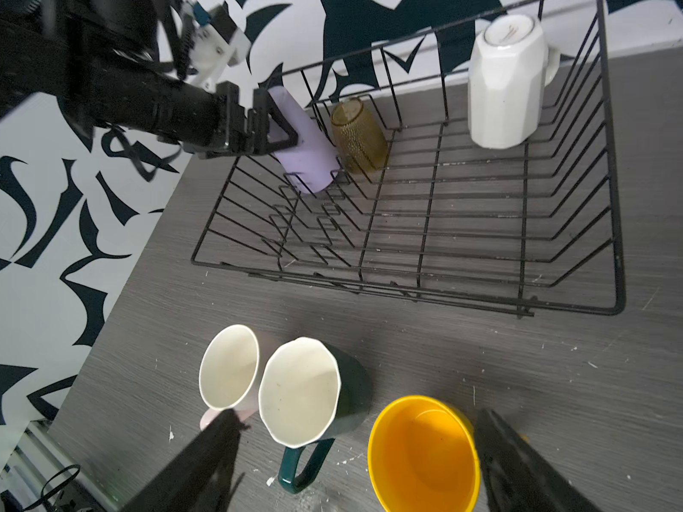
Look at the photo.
Is the yellow mug at (424,452) leftwards compared to the claw? Return a boolean.
Answer: False
State the up/down offset of the white faceted mug at (506,85) from the gripper's pointing line in the gripper's own frame. (in m)
Answer: Up 0.105 metres
Compute the distance along the gripper's forward axis from the finger tips to the yellow mug at (424,452). (in m)
Answer: 0.112 metres
How far is the white faceted mug at (506,85) in front of your fingers, counting only the gripper's forward direction in m?
Answer: 0.278 metres
